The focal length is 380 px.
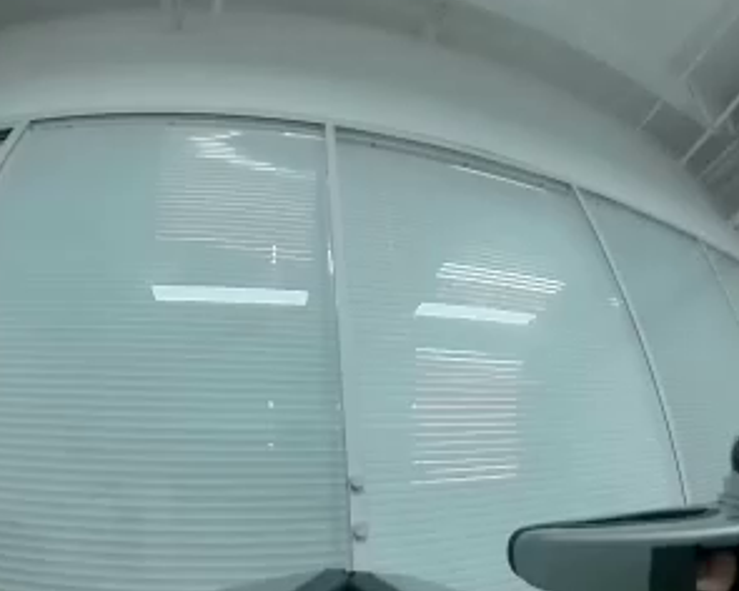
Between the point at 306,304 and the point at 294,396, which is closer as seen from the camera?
the point at 294,396

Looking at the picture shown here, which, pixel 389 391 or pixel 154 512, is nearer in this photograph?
pixel 154 512

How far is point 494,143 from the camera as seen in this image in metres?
1.724

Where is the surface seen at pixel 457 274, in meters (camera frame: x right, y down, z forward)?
(0.261, -0.068, 1.144)

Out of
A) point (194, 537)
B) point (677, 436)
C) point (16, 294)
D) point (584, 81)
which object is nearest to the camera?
point (194, 537)

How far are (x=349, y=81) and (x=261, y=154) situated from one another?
729mm

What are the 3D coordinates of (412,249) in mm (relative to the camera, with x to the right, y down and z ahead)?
(126, -139, 1151)

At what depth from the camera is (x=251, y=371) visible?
2.592 ft

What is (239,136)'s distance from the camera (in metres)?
1.265

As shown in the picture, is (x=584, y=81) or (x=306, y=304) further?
(x=584, y=81)

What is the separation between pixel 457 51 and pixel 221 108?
1768 millimetres

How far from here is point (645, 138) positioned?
2.876m

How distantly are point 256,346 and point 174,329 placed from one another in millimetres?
197

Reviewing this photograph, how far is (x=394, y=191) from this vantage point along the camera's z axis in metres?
1.296

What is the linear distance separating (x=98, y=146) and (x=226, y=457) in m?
1.124

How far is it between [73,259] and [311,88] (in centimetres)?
116.3

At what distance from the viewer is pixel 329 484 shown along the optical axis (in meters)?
0.688

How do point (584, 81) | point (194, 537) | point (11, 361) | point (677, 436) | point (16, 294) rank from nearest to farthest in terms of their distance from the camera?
point (194, 537) < point (11, 361) < point (16, 294) < point (677, 436) < point (584, 81)

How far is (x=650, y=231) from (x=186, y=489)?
2307mm

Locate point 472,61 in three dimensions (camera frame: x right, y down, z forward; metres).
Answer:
(0.656, -1.532, 2.358)

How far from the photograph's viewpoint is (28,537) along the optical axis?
1.535ft

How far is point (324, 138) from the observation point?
1.361 meters

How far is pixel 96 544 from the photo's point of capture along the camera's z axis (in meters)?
0.504
